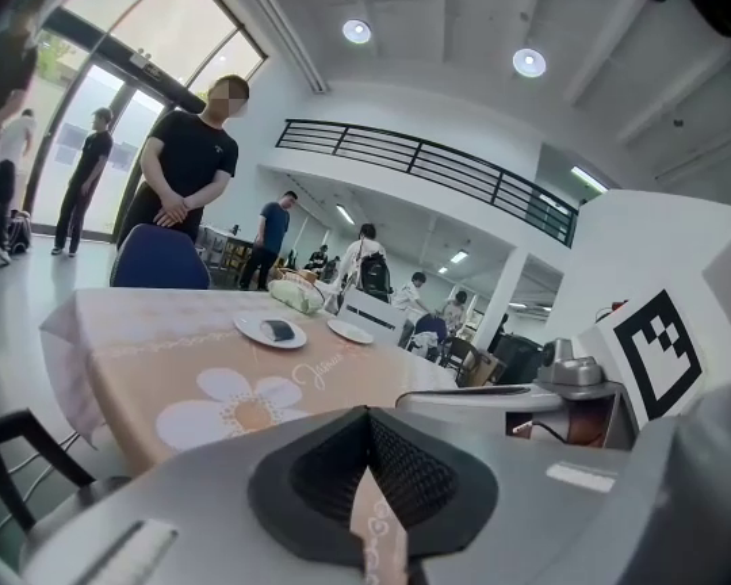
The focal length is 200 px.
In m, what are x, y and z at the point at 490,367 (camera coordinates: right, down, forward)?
(1.439, 0.845, 2.027)

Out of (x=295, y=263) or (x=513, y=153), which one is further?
(x=295, y=263)

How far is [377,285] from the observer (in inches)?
73.16

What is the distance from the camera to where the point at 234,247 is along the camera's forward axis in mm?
3171

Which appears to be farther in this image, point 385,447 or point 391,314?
point 391,314

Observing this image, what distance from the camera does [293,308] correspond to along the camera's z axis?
62.3 cm

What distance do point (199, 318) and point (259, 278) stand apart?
324.8 cm

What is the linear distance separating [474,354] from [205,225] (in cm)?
461.5

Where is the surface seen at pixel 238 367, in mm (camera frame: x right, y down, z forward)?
(-172, 100, 241)

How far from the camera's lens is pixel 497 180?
2.871 metres

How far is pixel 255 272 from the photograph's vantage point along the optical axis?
3222 mm

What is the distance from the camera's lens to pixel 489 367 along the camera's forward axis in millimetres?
2046

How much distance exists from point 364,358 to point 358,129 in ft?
14.654

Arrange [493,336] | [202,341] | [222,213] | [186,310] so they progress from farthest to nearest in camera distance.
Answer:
[222,213], [493,336], [186,310], [202,341]

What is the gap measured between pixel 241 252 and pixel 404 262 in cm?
382.3

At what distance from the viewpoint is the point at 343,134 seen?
350.2 cm

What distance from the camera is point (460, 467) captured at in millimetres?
45

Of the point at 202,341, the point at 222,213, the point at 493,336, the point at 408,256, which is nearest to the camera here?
the point at 202,341

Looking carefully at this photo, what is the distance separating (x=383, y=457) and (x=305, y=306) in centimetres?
57.1

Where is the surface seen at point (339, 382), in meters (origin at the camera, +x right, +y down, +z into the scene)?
(-0.045, 0.151, 0.322)

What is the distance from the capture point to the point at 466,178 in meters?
3.014

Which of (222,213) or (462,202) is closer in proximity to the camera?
(462,202)

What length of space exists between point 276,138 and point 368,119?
6.667 feet
